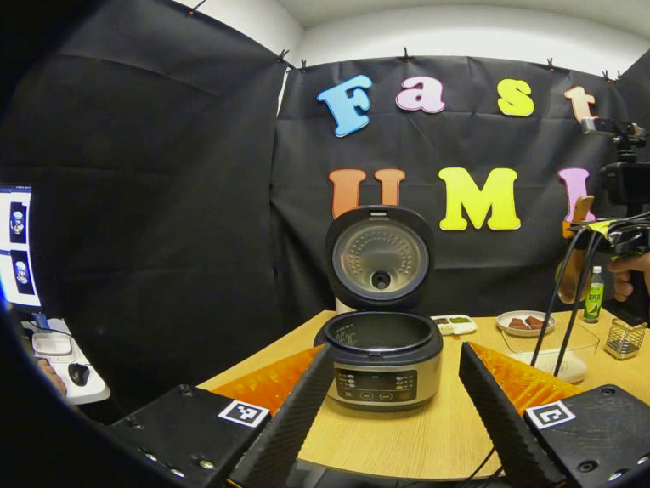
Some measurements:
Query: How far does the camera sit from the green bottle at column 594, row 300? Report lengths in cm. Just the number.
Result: 49.6
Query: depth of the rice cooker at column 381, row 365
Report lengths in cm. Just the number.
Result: 34.6
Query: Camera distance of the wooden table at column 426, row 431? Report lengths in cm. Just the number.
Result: 30.2
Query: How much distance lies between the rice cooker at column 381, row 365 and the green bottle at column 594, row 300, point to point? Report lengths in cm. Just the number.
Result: 72.7
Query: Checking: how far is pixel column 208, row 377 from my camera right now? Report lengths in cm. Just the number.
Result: 87.8
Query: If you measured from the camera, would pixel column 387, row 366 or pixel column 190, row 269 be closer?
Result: pixel column 387, row 366
